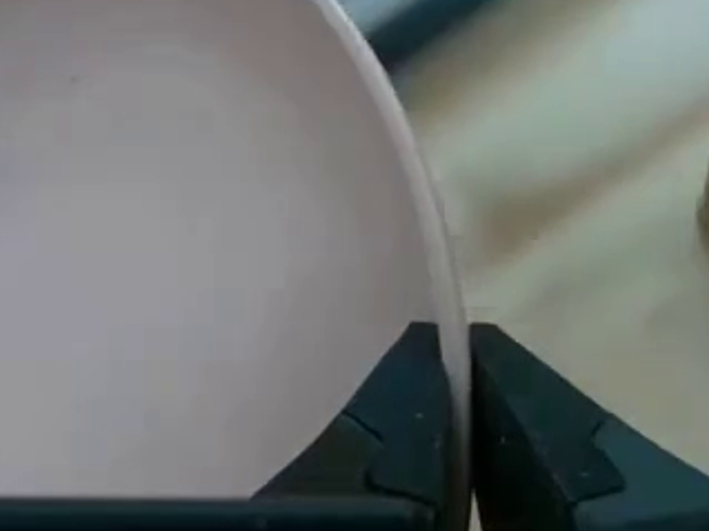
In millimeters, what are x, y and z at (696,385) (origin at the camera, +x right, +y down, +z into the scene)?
(115, 40, 237)

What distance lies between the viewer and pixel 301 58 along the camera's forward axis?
121mm

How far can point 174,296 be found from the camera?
0.478 ft

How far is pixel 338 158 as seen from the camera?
121 millimetres

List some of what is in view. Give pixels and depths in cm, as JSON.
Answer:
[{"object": "plate", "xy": [81, 227], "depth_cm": 15.8}]

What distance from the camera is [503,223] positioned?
27.8 centimetres

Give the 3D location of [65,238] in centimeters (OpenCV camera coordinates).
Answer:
(-6.3, -0.6, 16.0)

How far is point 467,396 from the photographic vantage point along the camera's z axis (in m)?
0.090

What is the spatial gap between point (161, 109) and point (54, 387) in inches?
2.57

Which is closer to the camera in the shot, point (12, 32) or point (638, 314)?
point (12, 32)

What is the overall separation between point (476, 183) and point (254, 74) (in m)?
0.170

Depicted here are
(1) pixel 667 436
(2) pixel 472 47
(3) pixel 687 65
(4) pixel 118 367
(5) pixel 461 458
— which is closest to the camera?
(5) pixel 461 458

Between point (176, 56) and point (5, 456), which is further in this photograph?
point (5, 456)

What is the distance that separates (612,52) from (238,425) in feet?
0.737

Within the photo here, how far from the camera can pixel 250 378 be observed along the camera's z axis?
0.135 metres

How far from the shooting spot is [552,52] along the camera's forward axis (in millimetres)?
291

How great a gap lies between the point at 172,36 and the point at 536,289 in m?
0.171

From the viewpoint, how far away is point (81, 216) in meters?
0.158
